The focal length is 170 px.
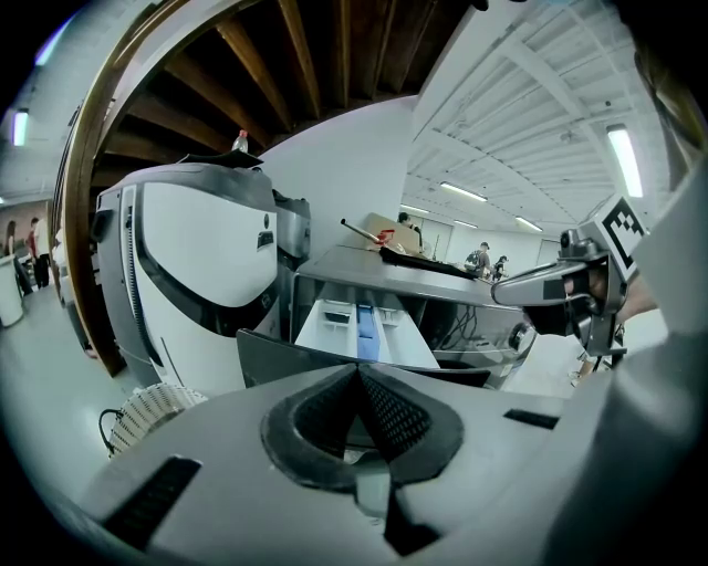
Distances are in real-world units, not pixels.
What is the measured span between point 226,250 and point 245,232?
78 millimetres

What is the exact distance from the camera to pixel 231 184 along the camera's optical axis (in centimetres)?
33.8

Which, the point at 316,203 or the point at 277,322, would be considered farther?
the point at 316,203

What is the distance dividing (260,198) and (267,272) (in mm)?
273

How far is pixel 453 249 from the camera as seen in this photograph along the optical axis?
4.482 metres

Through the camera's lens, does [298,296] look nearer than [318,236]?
Yes

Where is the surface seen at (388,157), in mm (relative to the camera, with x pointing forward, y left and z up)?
(1391, -331, 1228)

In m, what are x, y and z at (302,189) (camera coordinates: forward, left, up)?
(1.403, 0.489, 0.874)

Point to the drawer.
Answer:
[365, 331]

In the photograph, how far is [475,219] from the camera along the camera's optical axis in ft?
13.814

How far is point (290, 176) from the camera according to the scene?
1.345m

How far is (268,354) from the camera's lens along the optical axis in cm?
11.3

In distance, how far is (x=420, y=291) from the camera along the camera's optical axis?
0.811ft

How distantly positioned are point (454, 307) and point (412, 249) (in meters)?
1.392

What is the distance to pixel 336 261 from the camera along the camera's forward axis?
1.185ft

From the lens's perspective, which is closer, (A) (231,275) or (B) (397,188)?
(A) (231,275)

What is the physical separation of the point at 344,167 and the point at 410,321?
5.298 ft

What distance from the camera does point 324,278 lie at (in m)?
0.241
